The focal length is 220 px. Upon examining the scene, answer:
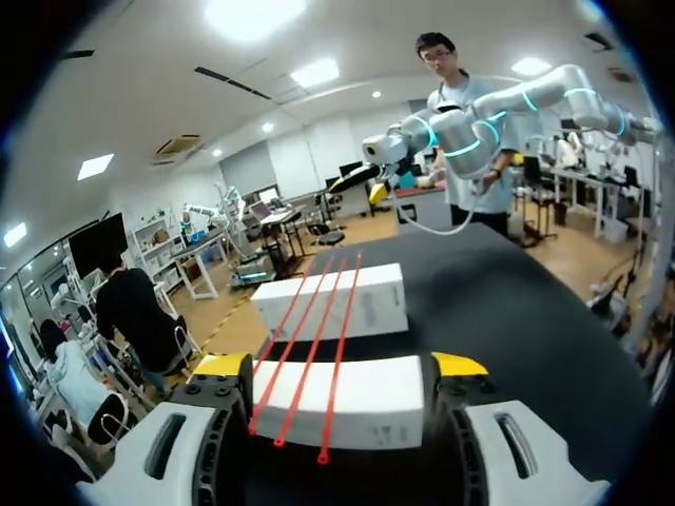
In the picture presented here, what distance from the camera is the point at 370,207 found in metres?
4.898

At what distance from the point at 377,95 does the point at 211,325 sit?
15.335 feet

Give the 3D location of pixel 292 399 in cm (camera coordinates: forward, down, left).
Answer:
(17.2, 12.6, 4.5)

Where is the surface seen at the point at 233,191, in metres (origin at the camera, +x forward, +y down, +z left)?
(3.124, -1.100, 1.724)

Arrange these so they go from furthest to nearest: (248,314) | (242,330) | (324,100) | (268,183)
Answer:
(268,183), (324,100), (248,314), (242,330)

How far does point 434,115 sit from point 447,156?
0.451 ft

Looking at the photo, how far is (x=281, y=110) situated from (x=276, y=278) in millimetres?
2920

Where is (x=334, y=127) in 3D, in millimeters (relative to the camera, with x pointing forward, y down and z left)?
(4248, -2914, 167)

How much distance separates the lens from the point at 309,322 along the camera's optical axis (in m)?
0.396

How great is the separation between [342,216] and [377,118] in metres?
2.461

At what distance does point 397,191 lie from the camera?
1.865 m

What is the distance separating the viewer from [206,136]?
3.086 metres

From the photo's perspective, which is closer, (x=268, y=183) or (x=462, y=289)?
(x=462, y=289)

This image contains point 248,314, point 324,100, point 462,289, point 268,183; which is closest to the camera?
point 462,289

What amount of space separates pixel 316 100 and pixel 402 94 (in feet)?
5.894

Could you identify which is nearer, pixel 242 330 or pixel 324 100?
pixel 242 330

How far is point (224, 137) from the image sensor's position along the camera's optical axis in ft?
11.407

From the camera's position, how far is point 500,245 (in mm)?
569

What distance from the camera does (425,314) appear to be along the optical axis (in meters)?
0.406

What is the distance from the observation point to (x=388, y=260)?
0.669 metres

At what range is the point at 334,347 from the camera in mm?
386

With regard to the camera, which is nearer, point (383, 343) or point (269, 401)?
point (269, 401)

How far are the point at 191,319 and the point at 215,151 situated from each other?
3.817 m
